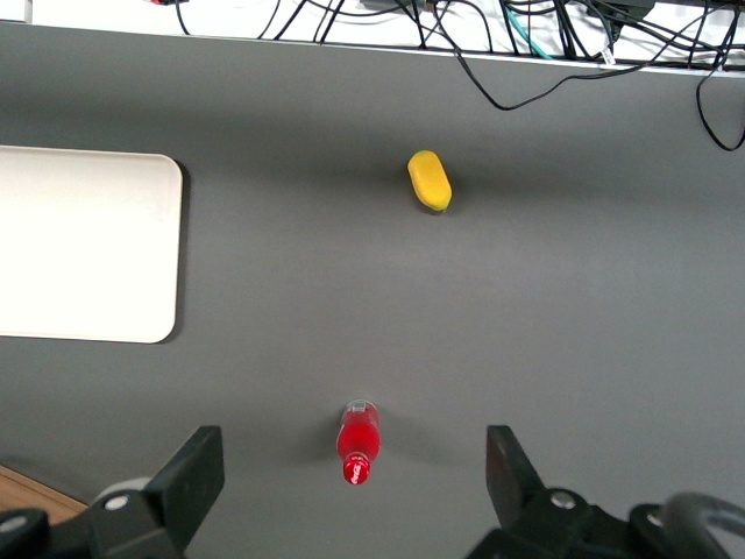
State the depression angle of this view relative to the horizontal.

approximately 89°

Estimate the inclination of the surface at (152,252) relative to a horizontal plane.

approximately 0°

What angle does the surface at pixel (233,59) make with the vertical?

approximately 90°

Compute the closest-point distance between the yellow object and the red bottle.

approximately 11.2 inches

